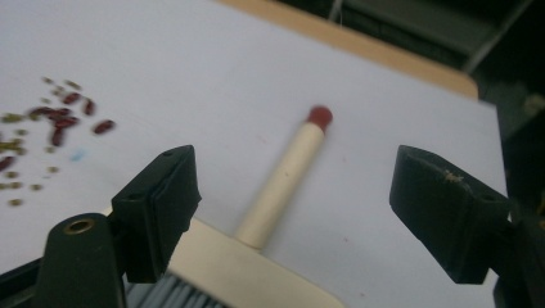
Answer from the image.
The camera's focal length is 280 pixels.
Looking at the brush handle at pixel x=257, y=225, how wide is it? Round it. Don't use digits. one inch
